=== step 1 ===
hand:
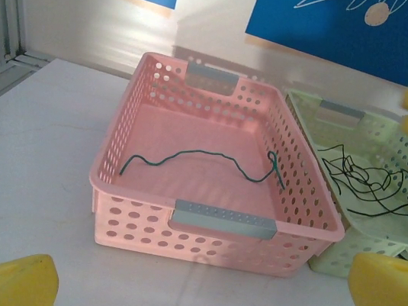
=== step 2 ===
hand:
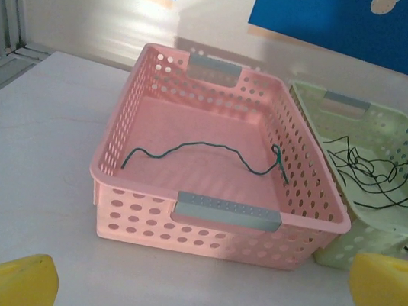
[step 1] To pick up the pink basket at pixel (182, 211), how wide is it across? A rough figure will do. 0.21 metres
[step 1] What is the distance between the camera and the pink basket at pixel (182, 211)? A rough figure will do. 0.21 metres
